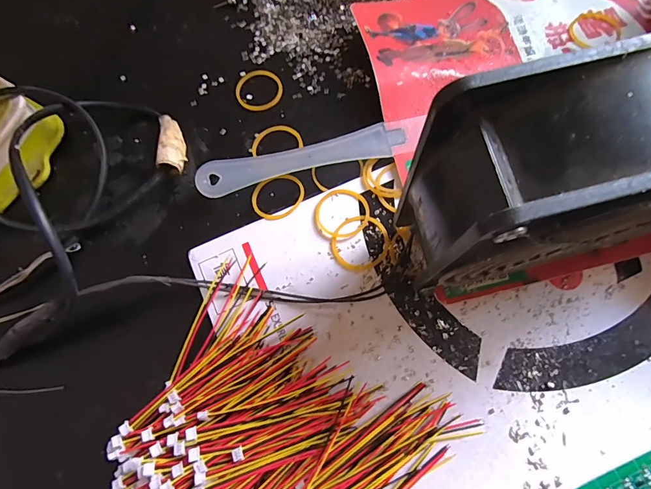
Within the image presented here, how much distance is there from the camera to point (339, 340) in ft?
0.647

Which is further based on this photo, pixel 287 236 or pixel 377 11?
pixel 377 11

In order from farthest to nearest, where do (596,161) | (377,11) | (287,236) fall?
1. (377,11)
2. (287,236)
3. (596,161)

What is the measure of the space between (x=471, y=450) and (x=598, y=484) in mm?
57

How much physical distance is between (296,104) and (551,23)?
0.171m

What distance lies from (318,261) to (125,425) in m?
0.117

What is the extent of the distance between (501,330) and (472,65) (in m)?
0.158

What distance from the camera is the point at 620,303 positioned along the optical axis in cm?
18.6

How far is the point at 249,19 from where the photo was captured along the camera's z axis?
27.0 centimetres

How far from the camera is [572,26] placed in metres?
0.233

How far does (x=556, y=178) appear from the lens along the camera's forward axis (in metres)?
0.094

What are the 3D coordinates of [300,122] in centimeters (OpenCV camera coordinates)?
(-1.4, -7.5, 24.1)

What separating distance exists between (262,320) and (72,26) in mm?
248

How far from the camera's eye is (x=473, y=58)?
230 mm

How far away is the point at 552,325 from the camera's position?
7.37 inches

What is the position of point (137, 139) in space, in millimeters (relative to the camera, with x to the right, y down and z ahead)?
(-115, -65, 250)

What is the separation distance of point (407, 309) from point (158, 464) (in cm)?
13.1

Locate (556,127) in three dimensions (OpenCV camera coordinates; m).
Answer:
(0.061, -0.031, 0.096)

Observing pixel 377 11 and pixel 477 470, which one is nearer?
pixel 477 470

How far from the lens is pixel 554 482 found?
165 millimetres

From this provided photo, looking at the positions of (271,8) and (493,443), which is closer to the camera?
(493,443)

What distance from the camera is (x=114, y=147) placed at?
248 millimetres

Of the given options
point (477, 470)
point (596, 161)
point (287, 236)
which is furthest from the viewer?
point (287, 236)
